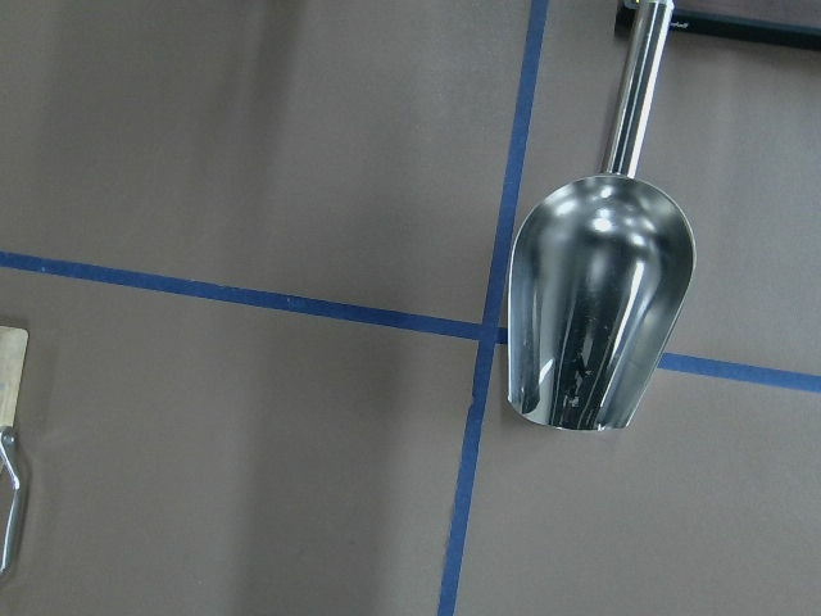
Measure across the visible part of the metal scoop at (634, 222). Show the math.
Physical size ~ 7.8 cm
Opposite edges: (552, 194), (693, 243)
Apparent size = sqrt((693 - 552)**2 + (243 - 194)**2) = 149 px
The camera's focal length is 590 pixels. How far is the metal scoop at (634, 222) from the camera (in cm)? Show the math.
Distance = focal length * physical size / apparent size = 590 * 7.8 / 149 = 30.9 cm
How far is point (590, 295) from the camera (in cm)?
33.0
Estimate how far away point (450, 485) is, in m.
0.36
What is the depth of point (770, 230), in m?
0.36
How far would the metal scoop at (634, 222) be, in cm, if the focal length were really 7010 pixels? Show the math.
Distance = focal length * physical size / apparent size = 7010 * 7.8 / 149 = 367.0 cm
